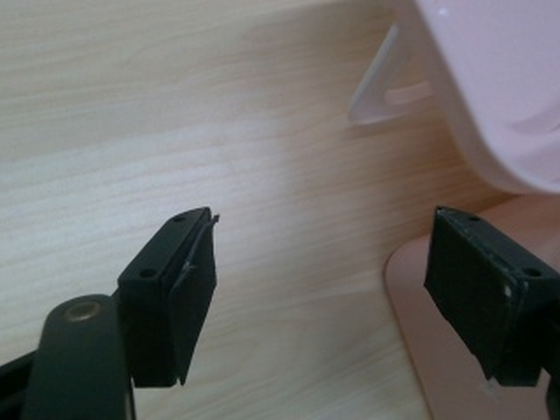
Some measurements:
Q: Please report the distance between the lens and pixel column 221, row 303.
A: around 8.2 inches
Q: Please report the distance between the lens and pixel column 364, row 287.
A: around 8.9 inches
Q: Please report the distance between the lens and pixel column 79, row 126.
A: around 7.9 inches
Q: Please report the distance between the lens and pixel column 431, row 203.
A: around 9.5 inches
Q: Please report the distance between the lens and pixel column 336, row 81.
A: around 9.3 inches
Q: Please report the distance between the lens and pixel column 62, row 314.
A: around 2.6 inches
